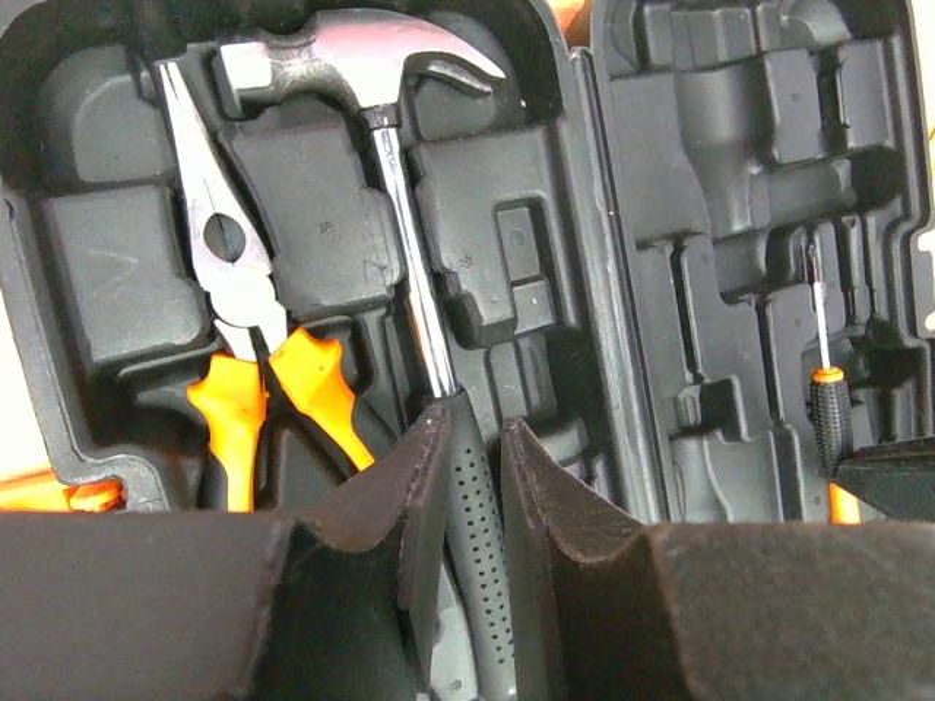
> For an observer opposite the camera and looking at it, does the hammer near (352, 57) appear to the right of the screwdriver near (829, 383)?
Yes
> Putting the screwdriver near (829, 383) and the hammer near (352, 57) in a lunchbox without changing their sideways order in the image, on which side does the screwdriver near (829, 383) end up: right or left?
Right
